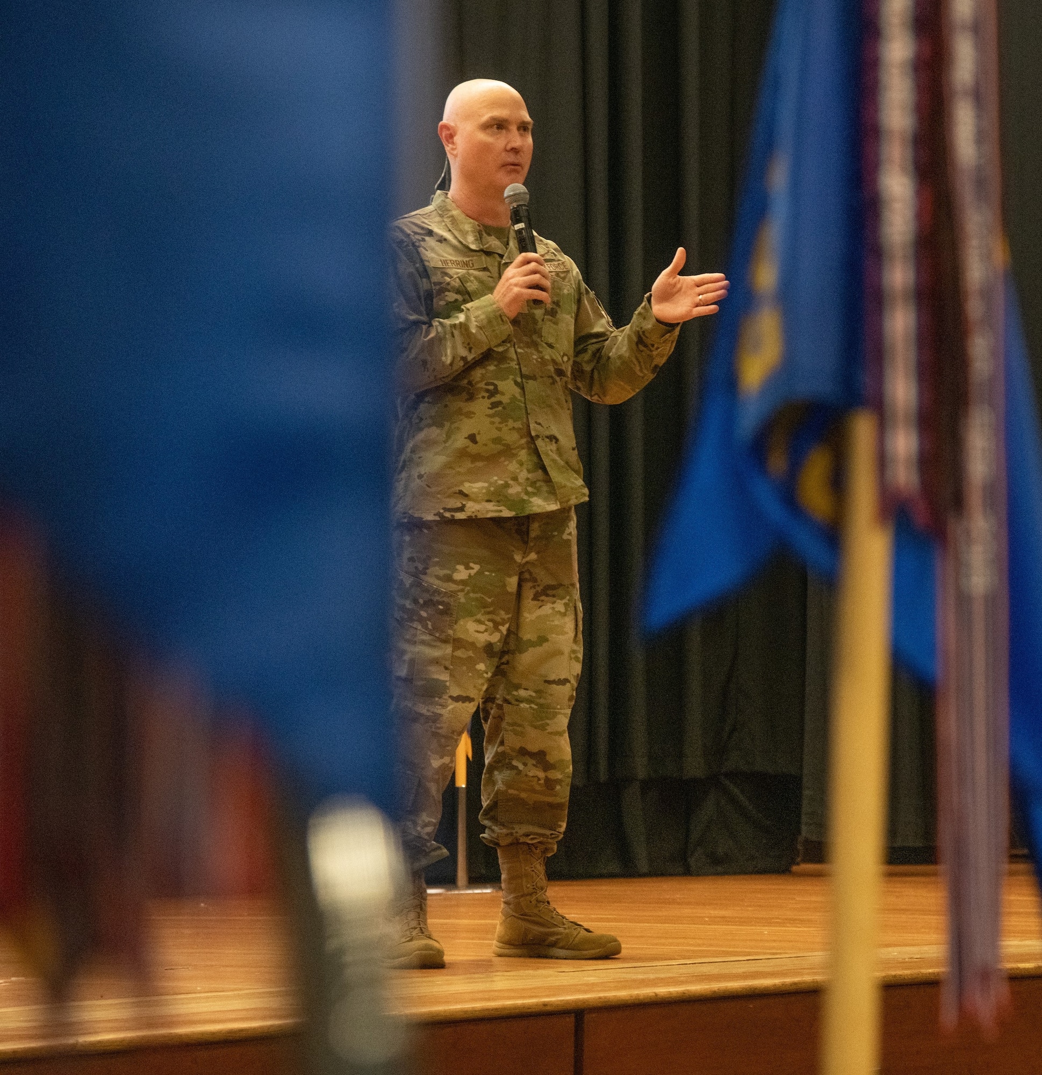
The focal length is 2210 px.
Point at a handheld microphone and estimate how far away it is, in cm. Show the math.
Location: (521, 220)
Endpoints: (512, 183), (539, 305)
Span in pixels = sqrt((539 - 512)^2 + (305 - 183)^2) = 125 px
True span ≈ 25.9 cm
Distance from the camera = focal length * true span / span in pixels = 2210 * 25.9 / 125 = 457.9 cm
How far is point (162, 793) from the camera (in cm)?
218.9
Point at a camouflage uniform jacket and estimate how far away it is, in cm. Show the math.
Location: (497, 372)
Endpoints: (443, 191), (510, 514)
Span in pixels = sqrt((510 - 443)^2 + (514 - 191)^2) = 330 px
True span ≈ 67.8 cm
Distance from the camera = focal length * true span / span in pixels = 2210 * 67.8 / 330 = 454.1 cm
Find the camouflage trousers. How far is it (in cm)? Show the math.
Location: (489, 665)
Endpoints: (486, 839), (489, 520)
Span in pixels = sqrt((489 - 486)^2 + (839 - 520)^2) = 319 px
True span ≈ 65.3 cm
Distance from the camera = focal length * true span / span in pixels = 2210 * 65.3 / 319 = 452.4 cm
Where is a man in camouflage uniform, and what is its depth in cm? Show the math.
Location: (502, 511)
Endpoints: (495, 950), (508, 86)
Span in pixels = sqrt((508 - 495)^2 + (950 - 86)^2) = 864 px
True span ≈ 177.5 cm
Distance from the camera = focal length * true span / span in pixels = 2210 * 177.5 / 864 = 454.0 cm
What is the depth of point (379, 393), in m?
2.115
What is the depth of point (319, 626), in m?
2.117
